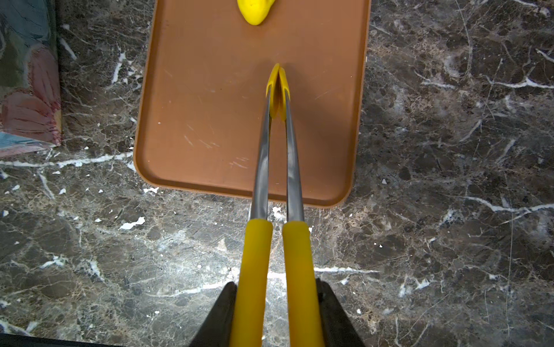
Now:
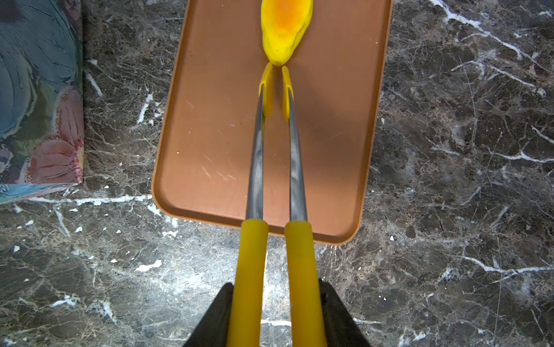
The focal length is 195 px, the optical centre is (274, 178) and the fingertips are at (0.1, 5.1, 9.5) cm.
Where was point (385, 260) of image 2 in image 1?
[378, 205]
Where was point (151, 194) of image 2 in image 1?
[131, 154]
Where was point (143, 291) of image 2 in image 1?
[129, 249]
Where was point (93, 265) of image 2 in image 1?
[79, 225]
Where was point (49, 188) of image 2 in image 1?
[25, 144]
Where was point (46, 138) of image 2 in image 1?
[17, 89]
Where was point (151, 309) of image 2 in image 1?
[138, 266]
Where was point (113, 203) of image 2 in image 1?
[93, 163]
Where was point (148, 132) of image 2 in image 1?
[123, 91]
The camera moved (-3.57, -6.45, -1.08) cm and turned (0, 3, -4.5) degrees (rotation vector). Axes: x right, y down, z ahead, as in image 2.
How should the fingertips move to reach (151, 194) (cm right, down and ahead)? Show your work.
In image 1: (131, 154)
Lens distortion: small
With the camera's turn undone = (131, 154) rotated by (0, -3, 4.5) degrees = (117, 141)
Disparity in y = 141 - 194 = -53 px
Pixels from centre = 141 - 178 = -37 px
Depth = (focal length · move down - pixels from centre · move ahead) / disparity = (195 · (-6.45) - (-37) · (-1.08)) / (-53) = (-1257.75 - 39.96) / (-53) = -1297.71 / (-53) = 24.5 cm
Right of the camera ≈ -15.5 cm
Down from the camera ≈ 1.8 cm
From the fingertips = (right, down, depth) - fingertips = (-15.5, 1.8, 24.5) - (0.1, 5.1, 9.5) = (-15.6, -3.3, 15.0) cm
Is that point where the fingertips would close? no
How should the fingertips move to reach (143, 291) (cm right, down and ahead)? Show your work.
In image 1: (129, 249)
Lens distortion: small
With the camera's turn undone = (129, 249) rotated by (0, -3, 4.5) degrees = (107, 240)
Disparity in y = 240 - 291 = -51 px
Pixels from centre = 240 - 178 = 62 px
Depth = (focal length · move down - pixels from centre · move ahead) / disparity = (195 · (-6.45) - 62 · (-1.08)) / (-51) = (-1257.75 - (-66.96)) / (-51) = -1190.79 / (-51) = 23.3 cm
Right of the camera ≈ -15.7 cm
Down from the camera ≈ 12.6 cm
From the fingertips = (right, down, depth) - fingertips = (-15.7, 12.6, 23.3) - (0.1, 5.1, 9.5) = (-15.8, 7.5, 13.8) cm
Is that point where the fingertips would close? no
